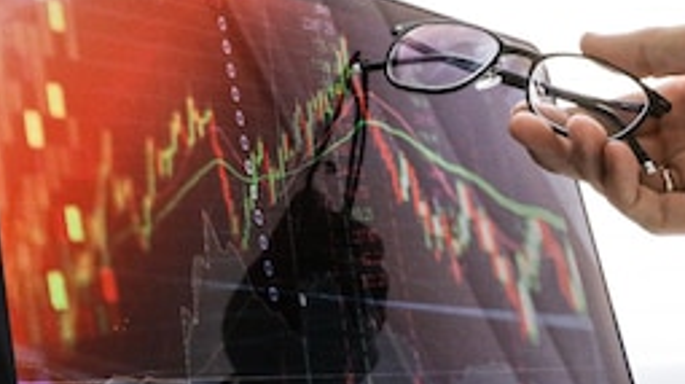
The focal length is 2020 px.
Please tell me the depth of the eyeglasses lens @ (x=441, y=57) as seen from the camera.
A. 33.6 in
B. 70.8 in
A. 33.6 in
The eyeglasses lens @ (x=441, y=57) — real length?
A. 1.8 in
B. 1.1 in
A. 1.8 in
